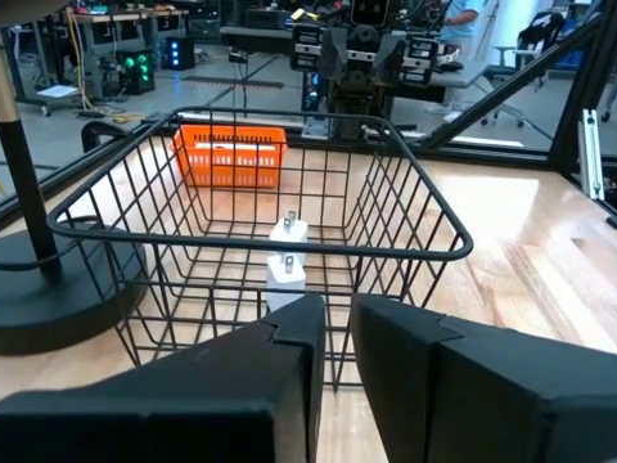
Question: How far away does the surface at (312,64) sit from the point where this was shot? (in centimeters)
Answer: 55.1 centimeters

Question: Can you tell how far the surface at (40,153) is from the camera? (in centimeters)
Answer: 294.3 centimeters

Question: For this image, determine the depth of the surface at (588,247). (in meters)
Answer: 0.490 meters

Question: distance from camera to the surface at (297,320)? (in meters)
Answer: 0.083 meters

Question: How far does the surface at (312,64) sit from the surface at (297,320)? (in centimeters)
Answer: 52.5 centimeters

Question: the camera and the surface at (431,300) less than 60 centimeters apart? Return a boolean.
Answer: true

